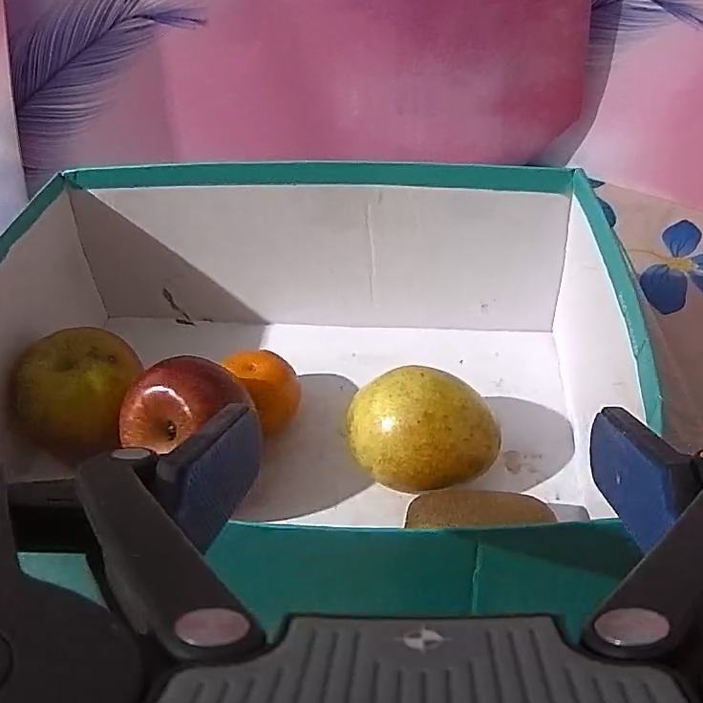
> If a cloth is pulled across the picture starting from the right edge, which gets covered first: the yellow-green fruit at (420, 429) or the red apple at (181, 390)?
The yellow-green fruit.
> Asked which side of the red apple at (181, 390) the yellow-green fruit at (420, 429) is on, which answer would be the truth, left or right?
Right.
